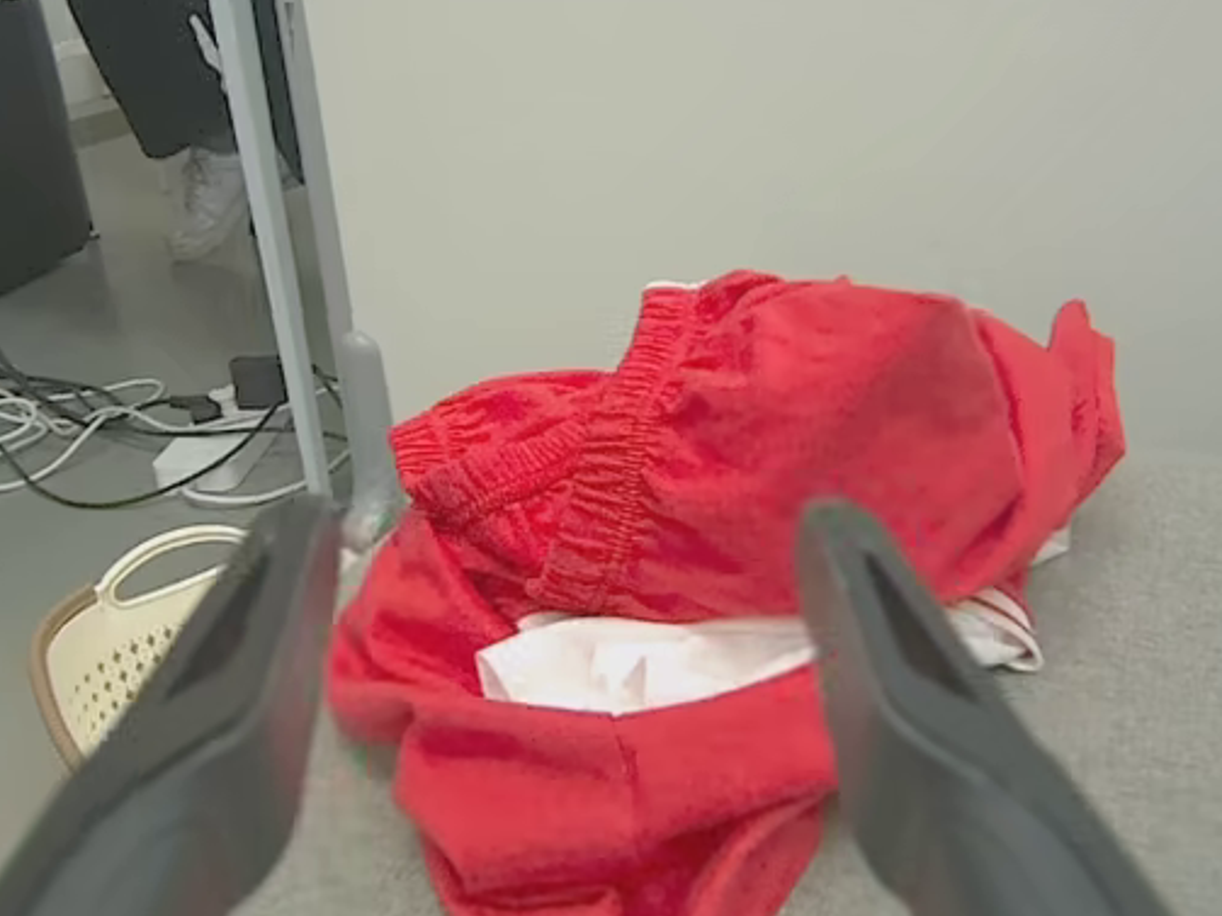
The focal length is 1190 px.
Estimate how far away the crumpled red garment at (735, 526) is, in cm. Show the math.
Actual size ≈ 17.6 cm
Opposite edges: (418, 837), (964, 304)
Apparent size = sqrt((964 - 418)^2 + (837 - 304)^2) = 763 px
Depth = focal length * actual size / apparent size = 1190 * 17.6 / 763 = 27.4 cm
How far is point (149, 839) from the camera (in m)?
0.071
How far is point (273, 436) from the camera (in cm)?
139.1
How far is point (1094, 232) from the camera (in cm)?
71.0
